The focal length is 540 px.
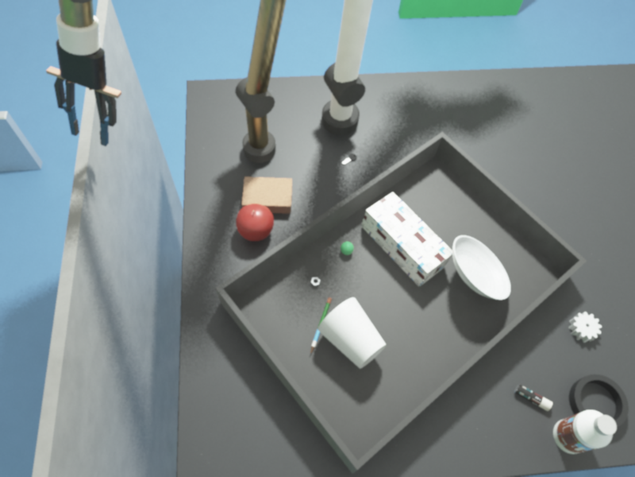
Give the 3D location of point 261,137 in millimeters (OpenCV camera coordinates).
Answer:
(-121, -217, 1169)

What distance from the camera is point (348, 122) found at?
4.090ft

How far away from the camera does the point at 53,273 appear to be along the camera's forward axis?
183.3cm

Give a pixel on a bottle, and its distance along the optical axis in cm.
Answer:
(584, 432), 88.6 cm

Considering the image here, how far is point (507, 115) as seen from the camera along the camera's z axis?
1323 mm

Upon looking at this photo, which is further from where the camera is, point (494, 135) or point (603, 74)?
point (603, 74)

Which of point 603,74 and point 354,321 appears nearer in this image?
point 354,321

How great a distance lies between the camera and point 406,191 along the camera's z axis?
1.204 metres

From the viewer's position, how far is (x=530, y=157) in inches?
49.84

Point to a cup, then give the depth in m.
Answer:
(352, 333), 0.961 m

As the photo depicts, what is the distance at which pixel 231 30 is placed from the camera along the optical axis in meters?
2.404

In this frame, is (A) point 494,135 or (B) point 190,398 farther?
(A) point 494,135

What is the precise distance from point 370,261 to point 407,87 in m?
0.499

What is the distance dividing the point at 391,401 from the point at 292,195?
1.579 ft

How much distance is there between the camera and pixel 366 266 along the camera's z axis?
1.114 metres

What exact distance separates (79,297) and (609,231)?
3.511ft

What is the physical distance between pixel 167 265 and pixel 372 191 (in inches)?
27.58

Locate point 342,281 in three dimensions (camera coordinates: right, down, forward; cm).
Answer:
(5.1, 8.6, 109.7)

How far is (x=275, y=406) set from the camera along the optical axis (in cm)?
98.0

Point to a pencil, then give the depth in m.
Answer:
[317, 331], 1.038 m
